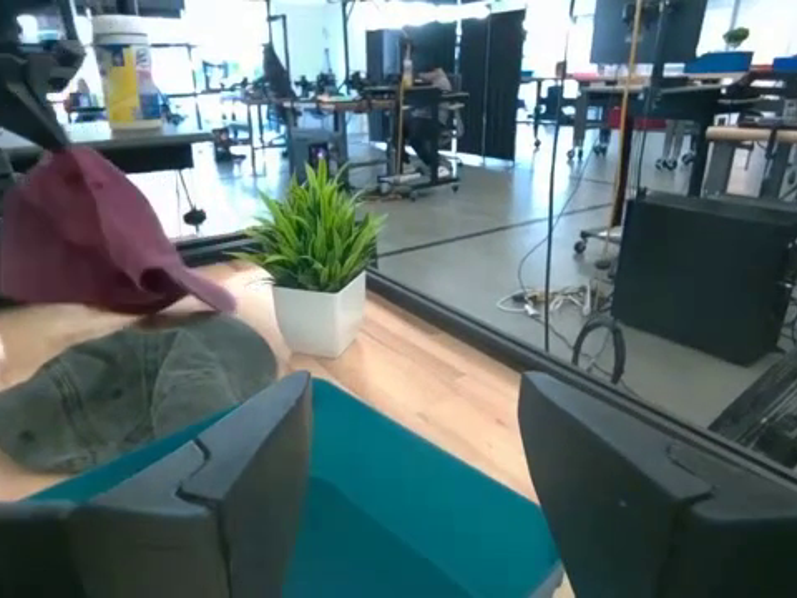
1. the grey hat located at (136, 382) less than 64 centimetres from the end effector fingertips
Yes
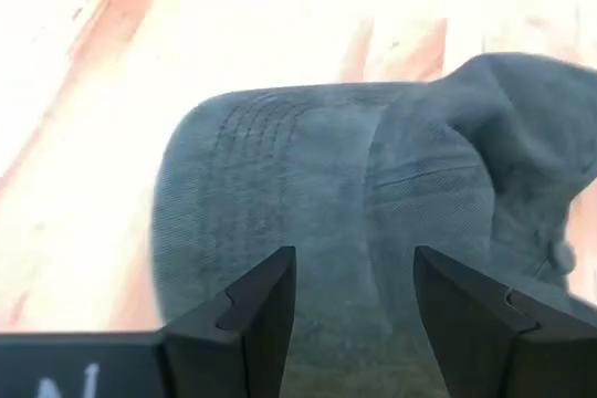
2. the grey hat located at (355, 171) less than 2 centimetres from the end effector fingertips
No
